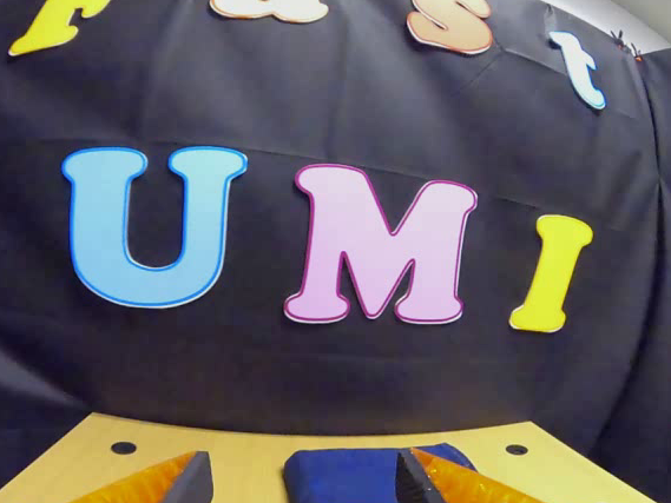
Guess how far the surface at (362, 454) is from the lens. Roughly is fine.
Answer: 62 centimetres
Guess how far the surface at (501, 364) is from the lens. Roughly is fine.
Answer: 77 centimetres
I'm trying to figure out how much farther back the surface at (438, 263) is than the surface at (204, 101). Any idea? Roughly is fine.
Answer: 13 centimetres
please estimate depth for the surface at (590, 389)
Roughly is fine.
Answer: 84 centimetres
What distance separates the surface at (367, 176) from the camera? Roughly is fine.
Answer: 66 centimetres
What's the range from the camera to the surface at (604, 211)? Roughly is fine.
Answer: 76 centimetres
